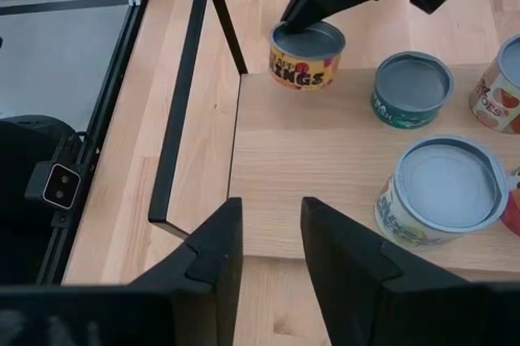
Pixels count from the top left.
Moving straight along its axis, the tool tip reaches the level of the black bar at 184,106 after 0.115 meters.
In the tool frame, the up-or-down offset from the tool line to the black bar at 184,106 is 0.012 meters up.
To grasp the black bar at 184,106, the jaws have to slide left.
